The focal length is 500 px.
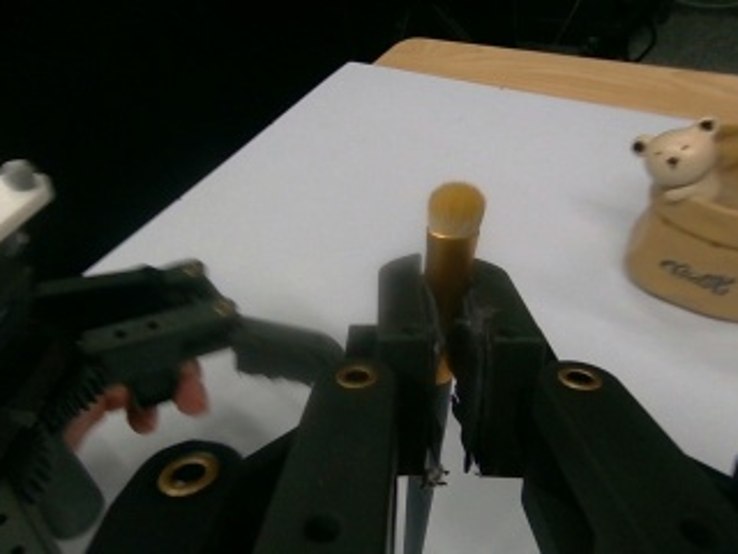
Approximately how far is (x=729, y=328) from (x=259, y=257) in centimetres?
31.1

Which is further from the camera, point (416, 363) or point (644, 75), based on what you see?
point (644, 75)

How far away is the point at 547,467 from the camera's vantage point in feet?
0.217

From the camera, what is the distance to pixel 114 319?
0.175 m

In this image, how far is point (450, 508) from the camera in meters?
0.238

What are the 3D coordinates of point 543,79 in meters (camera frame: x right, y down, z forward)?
(0.168, -0.190, 0.475)

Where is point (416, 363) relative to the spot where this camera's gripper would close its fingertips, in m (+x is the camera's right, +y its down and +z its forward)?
(-0.006, 0.007, -0.033)

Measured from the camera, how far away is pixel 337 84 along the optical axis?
1.773ft

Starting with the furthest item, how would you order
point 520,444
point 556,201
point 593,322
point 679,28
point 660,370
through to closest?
1. point 679,28
2. point 556,201
3. point 593,322
4. point 660,370
5. point 520,444

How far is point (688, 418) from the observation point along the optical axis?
23.1 cm

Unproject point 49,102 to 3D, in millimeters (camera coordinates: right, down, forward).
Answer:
(-455, -249, 729)

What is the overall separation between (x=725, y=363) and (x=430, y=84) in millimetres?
359

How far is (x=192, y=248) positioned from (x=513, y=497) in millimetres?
318

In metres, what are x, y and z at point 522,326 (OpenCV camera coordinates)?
(0.024, 0.008, 0.078)

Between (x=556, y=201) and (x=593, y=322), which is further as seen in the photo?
(x=556, y=201)

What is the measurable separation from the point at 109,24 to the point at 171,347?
0.817 metres

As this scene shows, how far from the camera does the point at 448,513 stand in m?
0.237

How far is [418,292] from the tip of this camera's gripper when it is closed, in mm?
21

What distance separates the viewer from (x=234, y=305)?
0.180m

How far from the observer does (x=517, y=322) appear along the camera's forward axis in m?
0.080

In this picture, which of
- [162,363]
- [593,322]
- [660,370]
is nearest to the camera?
[162,363]

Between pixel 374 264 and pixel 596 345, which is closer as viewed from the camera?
pixel 596 345

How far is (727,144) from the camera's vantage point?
24.5 centimetres

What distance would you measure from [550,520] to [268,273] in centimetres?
33.0

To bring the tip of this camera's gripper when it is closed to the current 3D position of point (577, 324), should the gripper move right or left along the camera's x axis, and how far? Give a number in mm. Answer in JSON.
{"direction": "right", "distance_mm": 105}

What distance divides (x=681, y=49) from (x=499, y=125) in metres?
1.382

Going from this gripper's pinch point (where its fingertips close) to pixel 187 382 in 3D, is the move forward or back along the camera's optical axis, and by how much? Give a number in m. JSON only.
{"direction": "forward", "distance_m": 0.064}
